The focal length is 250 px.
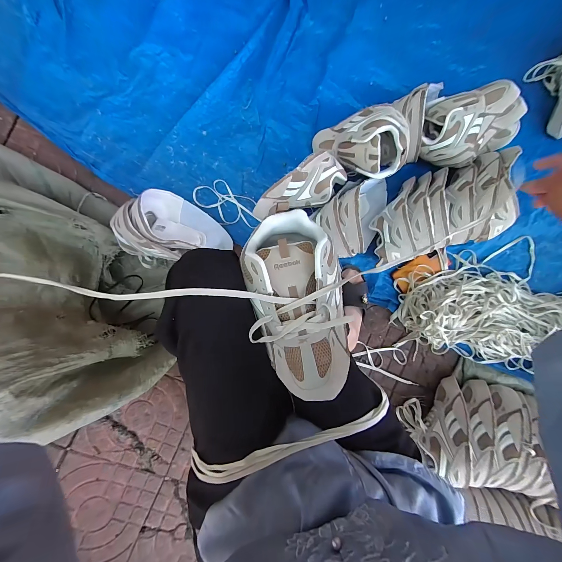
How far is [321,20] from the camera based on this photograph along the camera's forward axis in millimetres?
743

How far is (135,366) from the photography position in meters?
0.585

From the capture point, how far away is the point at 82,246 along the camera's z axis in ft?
2.013

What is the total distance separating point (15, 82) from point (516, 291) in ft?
4.832

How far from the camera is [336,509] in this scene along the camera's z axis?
27.8cm

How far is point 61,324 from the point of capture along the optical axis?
19.81 inches

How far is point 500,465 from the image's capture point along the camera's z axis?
1.823 ft

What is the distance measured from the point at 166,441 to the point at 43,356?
0.409m

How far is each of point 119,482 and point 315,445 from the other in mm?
646

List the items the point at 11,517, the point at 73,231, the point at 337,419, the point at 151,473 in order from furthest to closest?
the point at 151,473
the point at 73,231
the point at 337,419
the point at 11,517

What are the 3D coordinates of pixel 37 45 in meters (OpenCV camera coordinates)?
(-0.672, -0.650, 0.698)

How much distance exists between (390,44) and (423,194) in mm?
512

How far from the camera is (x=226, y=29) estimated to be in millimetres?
728

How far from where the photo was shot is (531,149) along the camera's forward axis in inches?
29.11

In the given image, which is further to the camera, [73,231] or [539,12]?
[539,12]

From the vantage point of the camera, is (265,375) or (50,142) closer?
(265,375)

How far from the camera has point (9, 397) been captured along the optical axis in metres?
0.389

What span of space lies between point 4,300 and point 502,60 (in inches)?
53.21

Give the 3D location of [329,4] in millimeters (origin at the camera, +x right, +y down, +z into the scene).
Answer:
(141, -807, 737)

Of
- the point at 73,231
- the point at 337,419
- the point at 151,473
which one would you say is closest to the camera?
the point at 337,419

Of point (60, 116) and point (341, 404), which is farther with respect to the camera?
point (60, 116)

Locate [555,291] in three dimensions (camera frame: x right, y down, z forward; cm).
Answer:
(76.7, 3.0, 70.5)

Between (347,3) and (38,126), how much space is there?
0.937 metres
